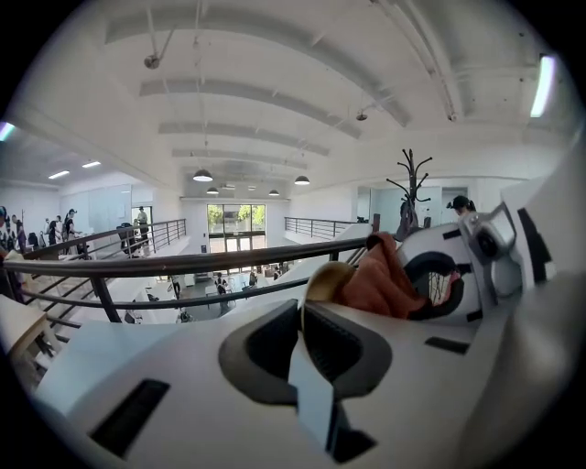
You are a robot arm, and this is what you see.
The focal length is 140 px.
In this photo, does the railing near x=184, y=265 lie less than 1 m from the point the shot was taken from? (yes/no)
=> yes
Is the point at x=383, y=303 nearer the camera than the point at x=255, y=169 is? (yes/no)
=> yes
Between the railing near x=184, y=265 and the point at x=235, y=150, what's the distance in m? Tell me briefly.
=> 5.20 m or so.
